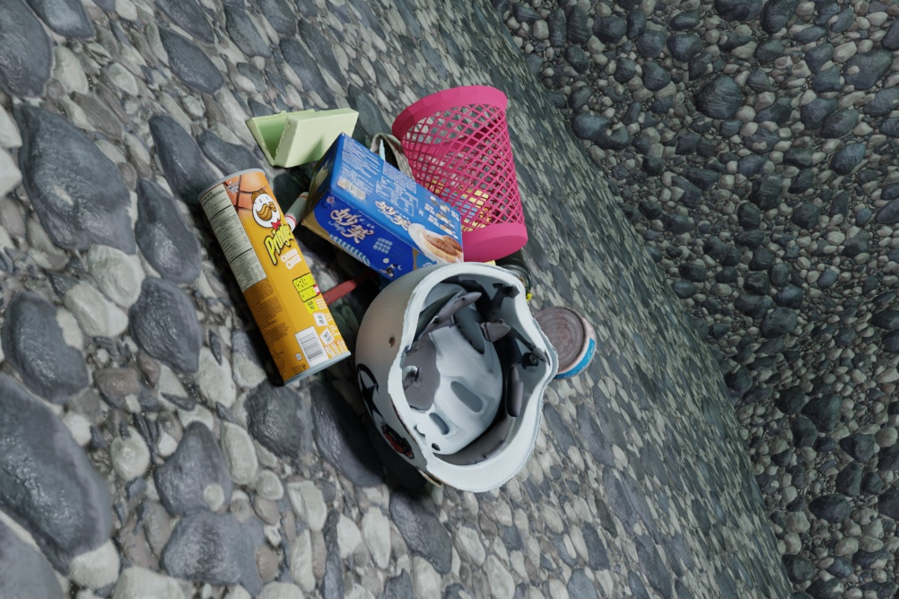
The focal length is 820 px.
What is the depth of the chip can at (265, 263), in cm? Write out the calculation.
Edges: (227, 175), (317, 371)
Real span across the view: about 22.5 cm
Span in pixels = sqrt((317 - 227)^2 + (371 - 175)^2) = 216 px
Distance from the camera = focal length * real span / span in pixels = 820 * 22.5 / 216 = 85.4 cm
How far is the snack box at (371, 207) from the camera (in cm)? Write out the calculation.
Edges: (316, 165), (463, 260)
Real span across the view: about 22.6 cm
Span in pixels = sqrt((463 - 316)^2 + (260 - 165)^2) = 175 px
Distance from the camera = focal length * real span / span in pixels = 820 * 22.6 / 175 = 105.9 cm
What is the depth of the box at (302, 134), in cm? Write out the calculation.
Edges: (247, 125), (358, 113)
Real span across the view: about 15.1 cm
Span in pixels = sqrt((358 - 247)^2 + (125 - 113)^2) = 112 px
Distance from the camera = focal length * real span / span in pixels = 820 * 15.1 / 112 = 110.6 cm
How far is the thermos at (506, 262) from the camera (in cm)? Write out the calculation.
Edges: (522, 223), (529, 299)
Real span across the view: about 14.0 cm
Span in pixels = sqrt((529 - 522)^2 + (299 - 223)^2) = 76 px
Distance from the camera = focal length * real span / span in pixels = 820 * 14.0 / 76 = 151.1 cm
